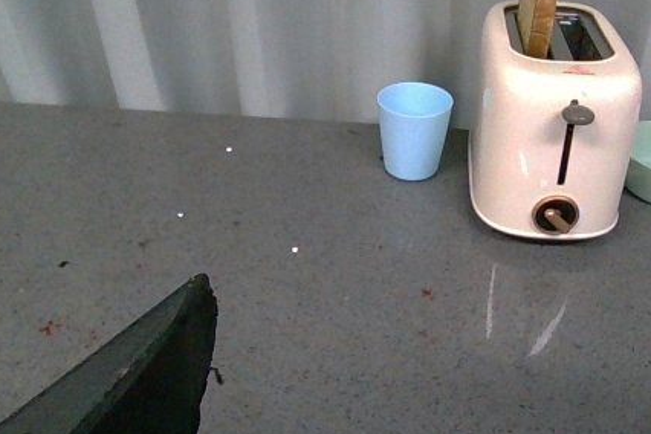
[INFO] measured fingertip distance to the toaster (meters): 0.401
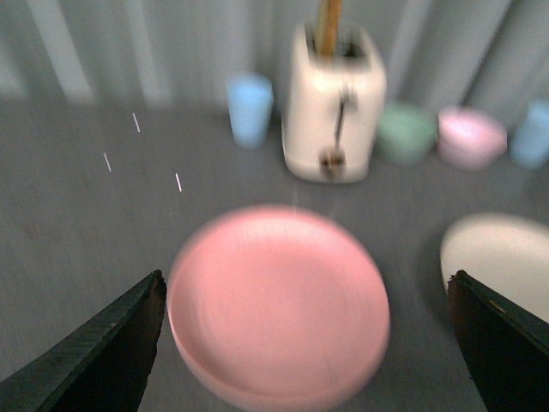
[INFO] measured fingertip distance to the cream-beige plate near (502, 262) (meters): 0.440
